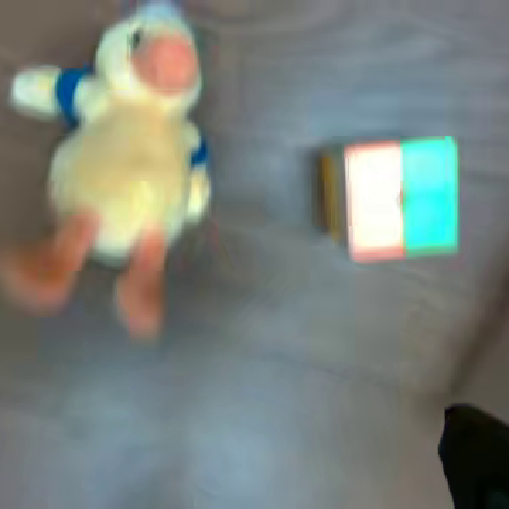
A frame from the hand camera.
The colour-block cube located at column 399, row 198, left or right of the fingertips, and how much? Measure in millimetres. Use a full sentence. The lateral shift required before the jaws line up with the colour-block cube located at column 399, row 198 is 85 millimetres to the right.
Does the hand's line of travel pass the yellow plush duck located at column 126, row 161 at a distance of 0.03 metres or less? no
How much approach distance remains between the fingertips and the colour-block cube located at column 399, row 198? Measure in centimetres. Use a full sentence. Counting only the direction the gripper points, the colour-block cube located at column 399, row 198 is ahead of the jaw tips by 13.5 centimetres.
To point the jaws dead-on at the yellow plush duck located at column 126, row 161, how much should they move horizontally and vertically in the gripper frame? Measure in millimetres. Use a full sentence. To center the yellow plush duck located at column 126, row 161 on the tool axis, the gripper moves 41 millimetres to the left and 20 millimetres up.
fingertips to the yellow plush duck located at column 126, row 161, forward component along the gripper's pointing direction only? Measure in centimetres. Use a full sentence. In the pointing direction, the distance still to close between the jaws and the yellow plush duck located at column 126, row 161 is 12.9 centimetres.
